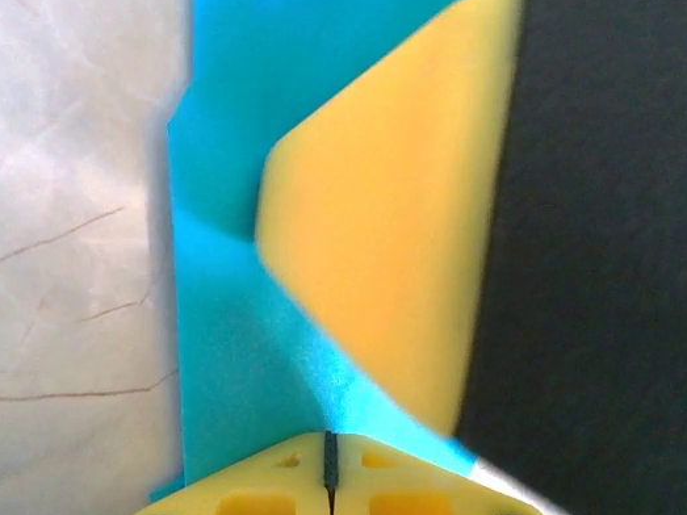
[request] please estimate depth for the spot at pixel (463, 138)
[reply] 3.8 centimeters.
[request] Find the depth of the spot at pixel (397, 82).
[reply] 4.4 centimeters.
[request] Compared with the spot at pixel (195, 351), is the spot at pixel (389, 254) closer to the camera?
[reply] Yes.
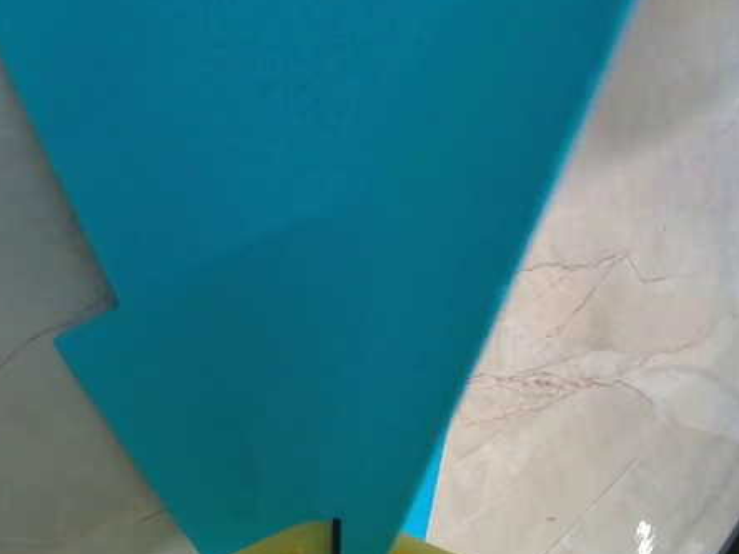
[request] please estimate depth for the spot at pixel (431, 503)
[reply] 13.9 centimeters.
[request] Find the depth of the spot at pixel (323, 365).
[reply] 9.5 centimeters.
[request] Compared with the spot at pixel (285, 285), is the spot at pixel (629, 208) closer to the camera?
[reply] No.
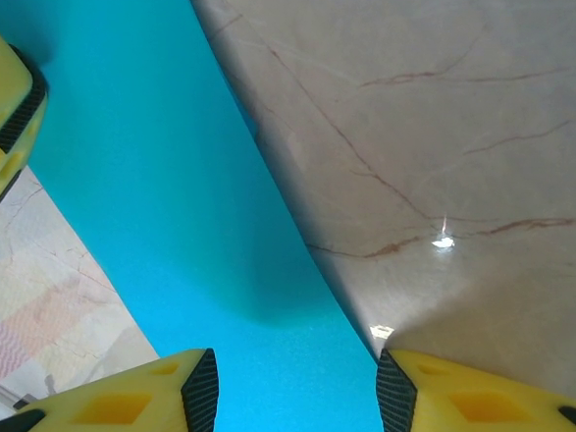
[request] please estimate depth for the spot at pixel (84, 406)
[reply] 6.4 centimeters.
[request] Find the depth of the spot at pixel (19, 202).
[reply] 15.5 centimeters.
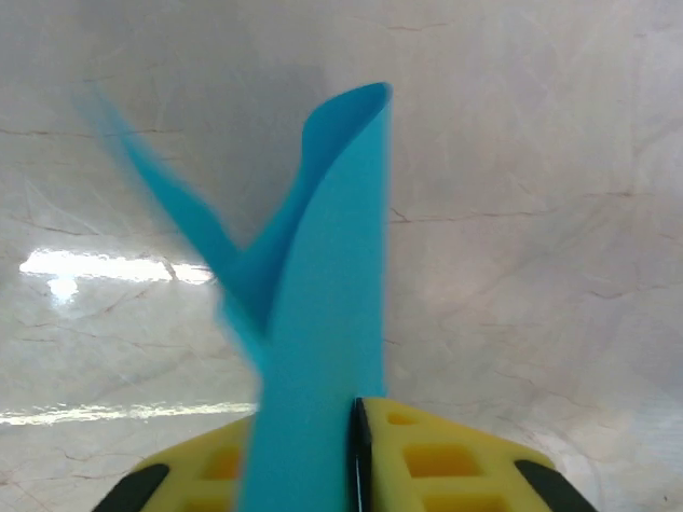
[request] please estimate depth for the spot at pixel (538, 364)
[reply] 19.9 centimeters.
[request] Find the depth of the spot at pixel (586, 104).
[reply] 13.6 centimeters.
